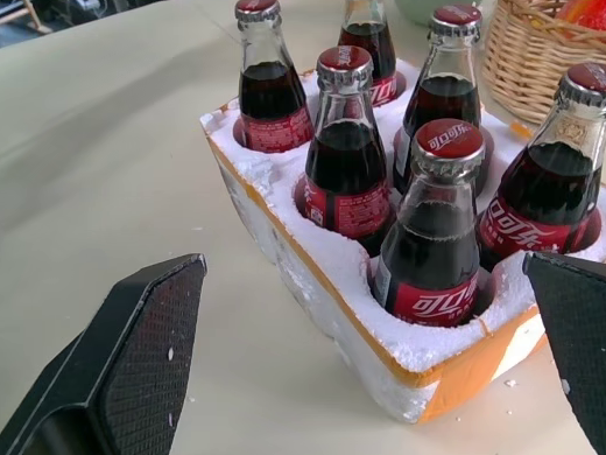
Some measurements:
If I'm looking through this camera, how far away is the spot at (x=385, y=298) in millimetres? 230 mm.
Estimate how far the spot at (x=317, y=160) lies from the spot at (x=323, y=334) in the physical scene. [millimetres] 128 mm.
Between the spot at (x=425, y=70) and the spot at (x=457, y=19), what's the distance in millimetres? 31 mm.
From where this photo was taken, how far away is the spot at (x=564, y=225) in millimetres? 230 mm.
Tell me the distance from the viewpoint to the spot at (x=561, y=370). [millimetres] 89 mm.
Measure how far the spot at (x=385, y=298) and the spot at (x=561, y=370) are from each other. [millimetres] 141 mm.
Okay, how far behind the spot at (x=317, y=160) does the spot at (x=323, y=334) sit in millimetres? 62 mm.
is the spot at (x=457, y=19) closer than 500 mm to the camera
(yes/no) Yes.
